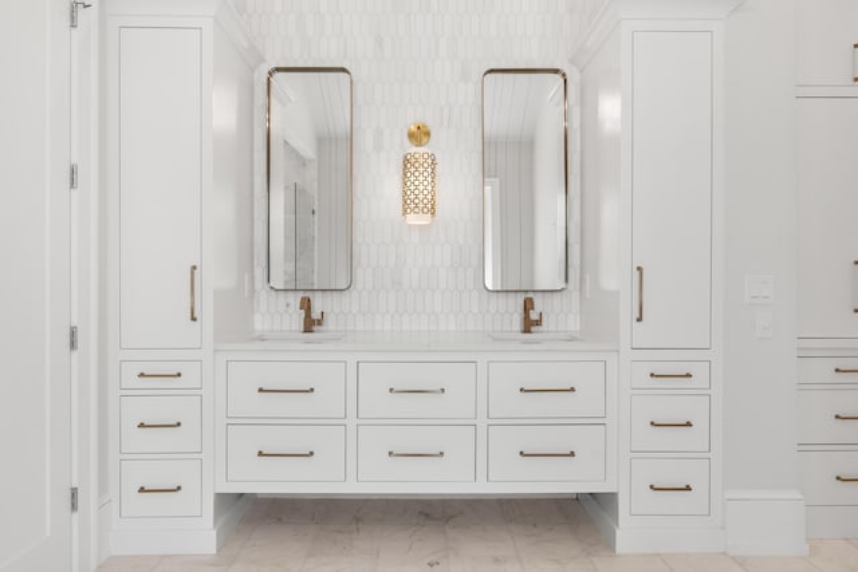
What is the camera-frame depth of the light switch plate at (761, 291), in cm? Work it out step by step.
Opposite edges: (745, 289), (774, 289)
Actual span parallel to the image plane ≈ 13.3 cm
Apparent span = 774 - 745 = 29 px
Focal length ≈ 660 px
Depth = focal length · actual span / apparent span = 660 · 13.3 / 29 = 302.7 cm
